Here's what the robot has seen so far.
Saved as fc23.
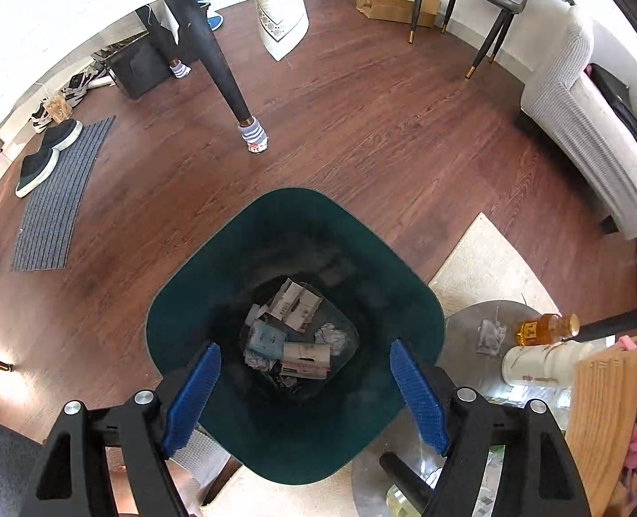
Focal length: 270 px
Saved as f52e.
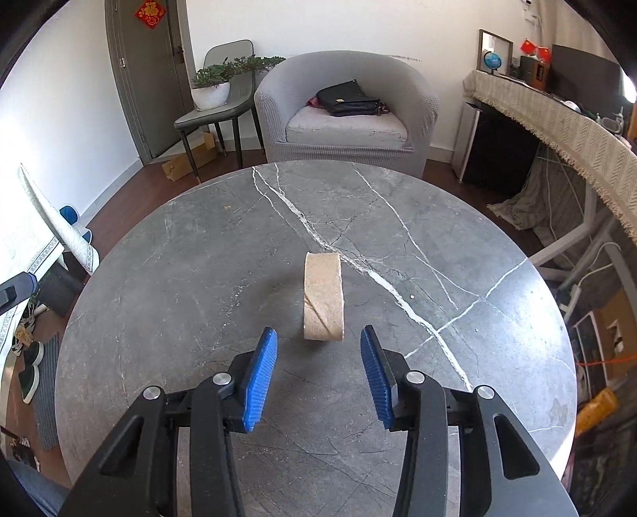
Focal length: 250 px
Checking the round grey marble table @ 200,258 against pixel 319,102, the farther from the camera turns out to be pixel 319,102.
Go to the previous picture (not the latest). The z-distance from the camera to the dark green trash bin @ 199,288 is 27.1 centimetres.
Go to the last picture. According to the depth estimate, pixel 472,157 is 107.0 centimetres from the camera.
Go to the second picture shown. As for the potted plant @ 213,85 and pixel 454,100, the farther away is pixel 454,100.
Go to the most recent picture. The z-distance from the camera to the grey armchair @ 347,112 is 89.9 centimetres.
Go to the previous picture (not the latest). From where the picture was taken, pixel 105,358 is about 43.7 centimetres away.
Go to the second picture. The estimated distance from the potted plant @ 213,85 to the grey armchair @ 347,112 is 70.4 centimetres.
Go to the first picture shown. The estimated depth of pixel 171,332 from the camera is 23.9 centimetres.
